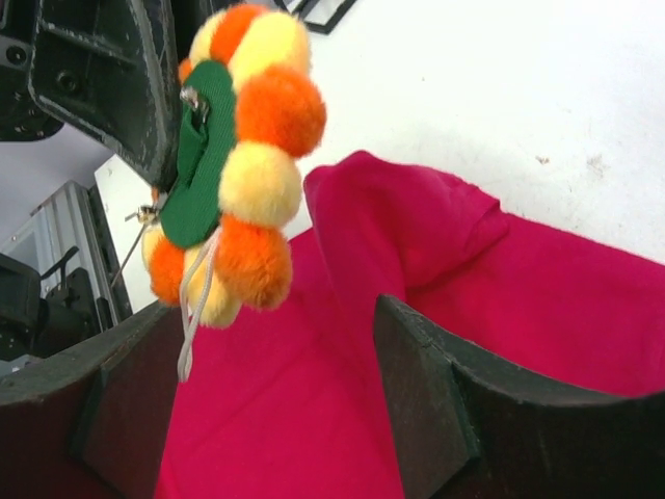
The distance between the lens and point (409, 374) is 109 mm.
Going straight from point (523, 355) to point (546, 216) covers 113 mm.
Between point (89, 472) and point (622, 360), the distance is 331 mm.
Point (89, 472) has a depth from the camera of 73 mm.
